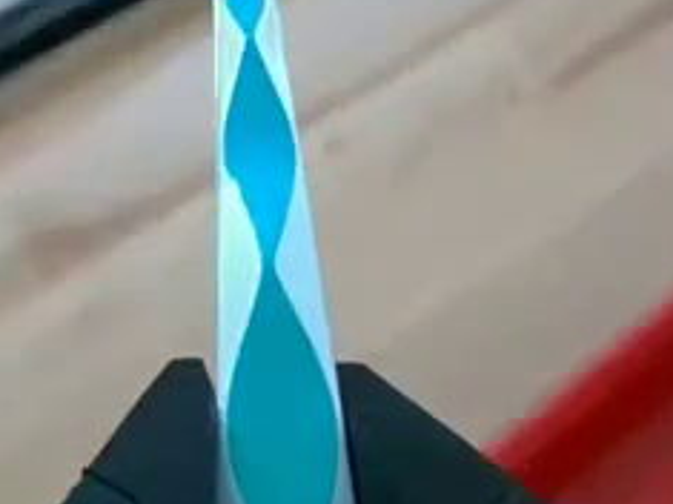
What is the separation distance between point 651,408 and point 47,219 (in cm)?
22.6

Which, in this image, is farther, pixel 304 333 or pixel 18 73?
pixel 18 73

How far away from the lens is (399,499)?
0.078 m

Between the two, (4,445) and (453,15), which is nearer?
(4,445)

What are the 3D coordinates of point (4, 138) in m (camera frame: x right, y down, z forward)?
(-0.136, -0.046, 0.364)

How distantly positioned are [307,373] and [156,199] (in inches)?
10.94

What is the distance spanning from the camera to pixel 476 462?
8.1 cm

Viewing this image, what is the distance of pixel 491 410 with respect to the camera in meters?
0.324

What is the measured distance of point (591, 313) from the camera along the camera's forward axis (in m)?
0.343

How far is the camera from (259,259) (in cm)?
9.7

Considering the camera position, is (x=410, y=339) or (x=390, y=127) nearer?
(x=410, y=339)

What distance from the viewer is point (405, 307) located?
1.116ft

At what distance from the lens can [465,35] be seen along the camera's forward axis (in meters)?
0.400

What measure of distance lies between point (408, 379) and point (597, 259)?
0.085 meters

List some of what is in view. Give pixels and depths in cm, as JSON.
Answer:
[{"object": "teal spiral handle", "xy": [247, 161], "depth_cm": 10.6}]

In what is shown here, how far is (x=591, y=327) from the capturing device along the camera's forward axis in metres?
0.341

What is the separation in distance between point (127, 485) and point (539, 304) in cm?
28.5

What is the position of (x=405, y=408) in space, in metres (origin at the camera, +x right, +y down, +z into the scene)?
(0.006, 0.015, 0.094)
